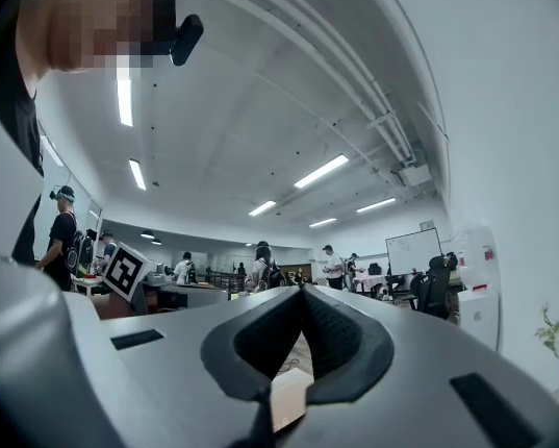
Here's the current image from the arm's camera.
pixel column 203, row 191 depth: 5.04 meters.
pixel column 373, row 77 depth: 0.92 meters.
pixel column 177, row 167 depth: 3.89 meters.
pixel column 283, row 177 depth: 4.26 meters.
